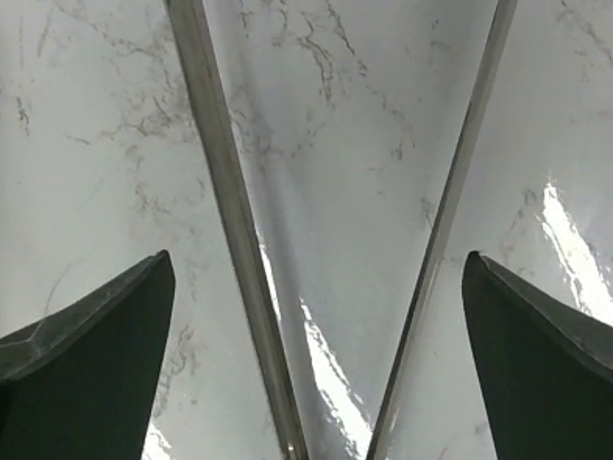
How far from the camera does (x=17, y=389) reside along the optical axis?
7.8cm

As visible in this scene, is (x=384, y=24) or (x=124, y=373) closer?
(x=124, y=373)

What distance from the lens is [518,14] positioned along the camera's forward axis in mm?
172

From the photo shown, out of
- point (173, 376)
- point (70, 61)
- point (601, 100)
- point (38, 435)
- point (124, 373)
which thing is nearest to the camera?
point (38, 435)

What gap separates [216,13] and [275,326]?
107mm

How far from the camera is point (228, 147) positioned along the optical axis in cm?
20.3

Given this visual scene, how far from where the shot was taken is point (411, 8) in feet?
0.587

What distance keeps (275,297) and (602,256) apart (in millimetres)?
106

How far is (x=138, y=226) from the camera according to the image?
0.218 metres

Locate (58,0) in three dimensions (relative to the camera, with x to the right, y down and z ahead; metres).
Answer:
(-0.085, -0.078, 0.204)

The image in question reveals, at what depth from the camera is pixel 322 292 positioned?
0.681 ft

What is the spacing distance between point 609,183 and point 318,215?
0.090 metres

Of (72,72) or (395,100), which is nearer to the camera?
(395,100)

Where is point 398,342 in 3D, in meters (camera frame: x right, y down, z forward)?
(0.031, 0.037, 0.205)

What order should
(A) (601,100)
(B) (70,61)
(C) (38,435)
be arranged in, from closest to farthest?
1. (C) (38,435)
2. (A) (601,100)
3. (B) (70,61)

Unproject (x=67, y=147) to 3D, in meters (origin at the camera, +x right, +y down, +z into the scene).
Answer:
(-0.085, -0.030, 0.217)

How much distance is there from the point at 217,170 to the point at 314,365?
0.075 meters

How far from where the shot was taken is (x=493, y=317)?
12.5 cm

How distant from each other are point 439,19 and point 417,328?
3.88 inches

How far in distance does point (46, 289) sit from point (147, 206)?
0.055m

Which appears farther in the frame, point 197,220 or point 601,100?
point 197,220

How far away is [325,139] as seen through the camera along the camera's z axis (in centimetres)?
19.5

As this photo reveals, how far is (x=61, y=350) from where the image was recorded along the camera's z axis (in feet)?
0.301
